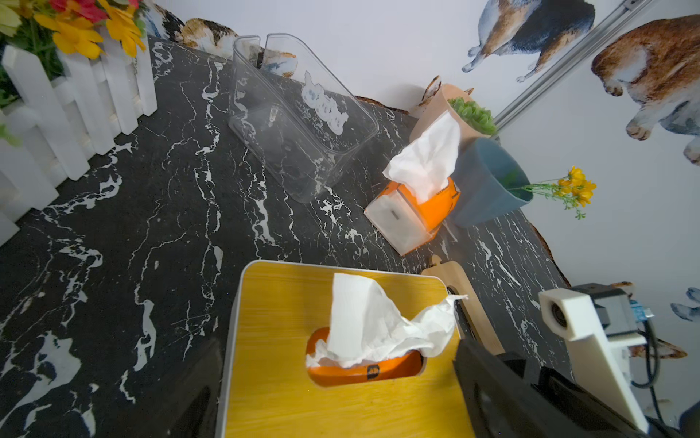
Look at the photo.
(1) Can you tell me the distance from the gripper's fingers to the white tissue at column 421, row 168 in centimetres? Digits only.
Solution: 32.2
